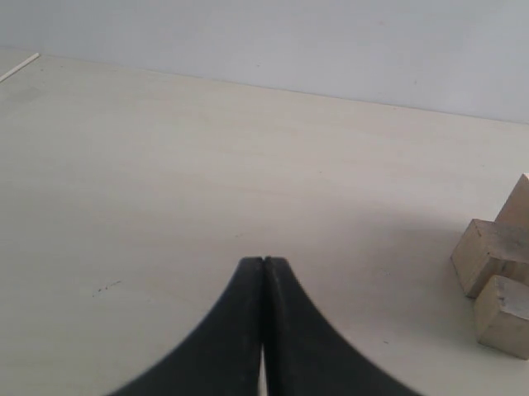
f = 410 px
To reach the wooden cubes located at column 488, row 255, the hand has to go right.
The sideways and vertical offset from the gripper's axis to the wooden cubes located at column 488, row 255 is 18.0 cm right and 10.2 cm down.
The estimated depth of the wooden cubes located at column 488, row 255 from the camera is 33.2 cm.
